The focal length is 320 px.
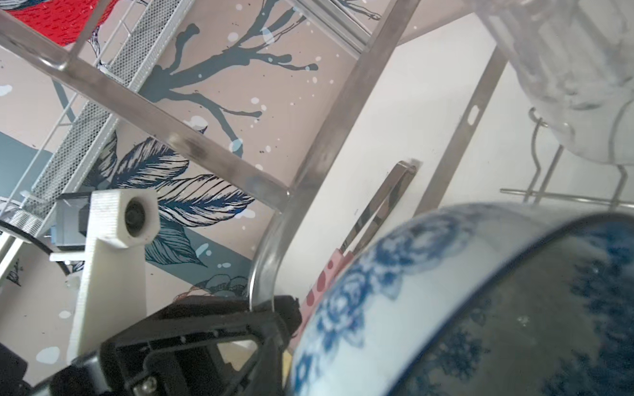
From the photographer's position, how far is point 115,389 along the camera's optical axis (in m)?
0.150

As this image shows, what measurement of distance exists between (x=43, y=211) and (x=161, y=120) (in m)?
0.493

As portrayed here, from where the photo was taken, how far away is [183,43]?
539 mm

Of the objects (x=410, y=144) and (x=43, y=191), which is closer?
(x=410, y=144)

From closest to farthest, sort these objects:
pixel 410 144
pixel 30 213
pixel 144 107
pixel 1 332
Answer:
pixel 144 107
pixel 410 144
pixel 30 213
pixel 1 332

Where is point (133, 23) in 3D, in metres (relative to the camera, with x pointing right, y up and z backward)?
(-0.309, 0.274, -0.503)

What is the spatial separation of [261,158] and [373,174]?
0.277 metres

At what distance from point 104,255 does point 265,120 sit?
466mm

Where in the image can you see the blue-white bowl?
[462,333]

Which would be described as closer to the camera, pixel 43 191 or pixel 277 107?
pixel 43 191

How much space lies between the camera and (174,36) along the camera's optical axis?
53.2 cm

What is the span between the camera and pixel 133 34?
1.553ft

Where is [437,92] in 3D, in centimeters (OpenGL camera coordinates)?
(13.9, 11.6, -37.7)

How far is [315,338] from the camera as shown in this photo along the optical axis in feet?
0.236

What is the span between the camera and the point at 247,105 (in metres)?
0.594

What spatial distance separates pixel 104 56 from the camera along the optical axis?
1.640 feet

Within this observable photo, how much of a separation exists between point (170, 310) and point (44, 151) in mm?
505

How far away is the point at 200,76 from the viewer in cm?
55.8
